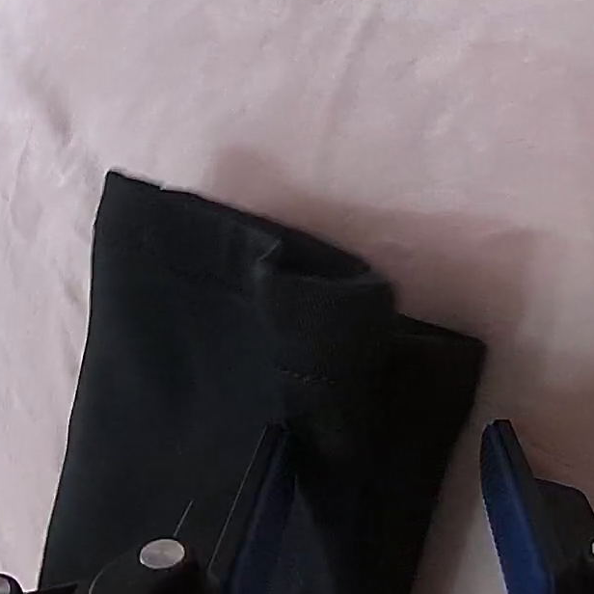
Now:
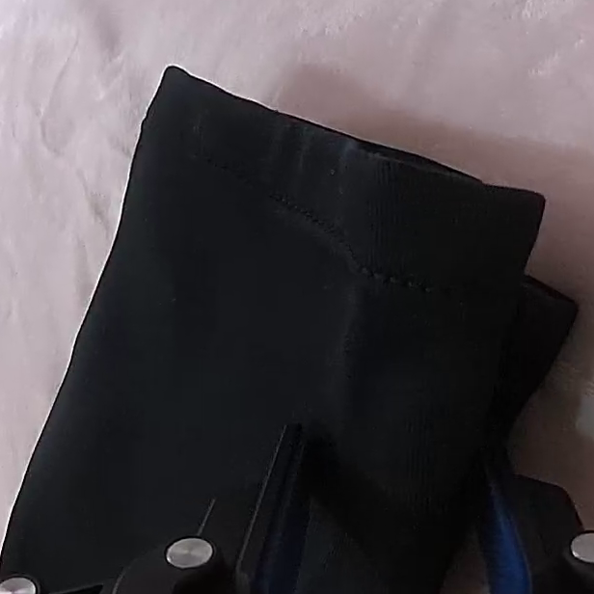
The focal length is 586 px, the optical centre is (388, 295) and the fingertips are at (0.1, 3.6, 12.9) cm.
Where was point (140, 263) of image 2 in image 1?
[113, 353]
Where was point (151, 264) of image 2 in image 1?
[123, 353]
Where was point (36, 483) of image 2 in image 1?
[56, 549]
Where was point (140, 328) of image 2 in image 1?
[123, 402]
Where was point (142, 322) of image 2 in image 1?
[124, 397]
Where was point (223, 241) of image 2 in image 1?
[179, 330]
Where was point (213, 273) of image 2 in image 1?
[175, 359]
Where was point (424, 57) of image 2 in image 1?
[331, 129]
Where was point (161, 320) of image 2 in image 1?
[139, 403]
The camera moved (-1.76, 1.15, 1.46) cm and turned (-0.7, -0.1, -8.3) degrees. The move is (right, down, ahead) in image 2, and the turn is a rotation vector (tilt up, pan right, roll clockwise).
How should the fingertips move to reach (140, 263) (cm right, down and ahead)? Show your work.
Same point in image 1: (113, 353)
Lens distortion: too large to triangulate
Depth by eye ≈ 15.3 cm
Right of the camera ≈ -6.9 cm
Down from the camera ≈ -0.9 cm
From the fingertips = (right, down, depth) − fingertips = (-6.9, -0.9, 15.3) − (0.1, 3.6, 12.9) = (-7.0, -4.5, 2.4) cm
Between the fingers? no
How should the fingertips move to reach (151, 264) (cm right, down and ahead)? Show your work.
Same point in image 1: (123, 353)
Lens distortion: large, but it mostly cancels out here
Corrected for the turn = (123, 353) rotated by (0.7, 0.1, 8.3) degrees = (119, 307)
Shift in y = 307 − 264 = 43 px
Pixels from centre = 307 − 295 = 12 px
Depth = (focal length × move down − pixels from centre × move ahead) ÷ shift = (586 × 1.15 − 12 × 1.46) ÷ 43 = (673.9 − 17.52) ÷ 43 = 656.38 ÷ 43 = 15.3 cm
Right of the camera ≈ -6.5 cm
Down from the camera ≈ -0.8 cm
From the fingertips = (right, down, depth) − fingertips = (-6.5, -0.8, 15.3) − (0.1, 3.6, 12.9) = (-6.6, -4.4, 2.4) cm
Between the fingers? no
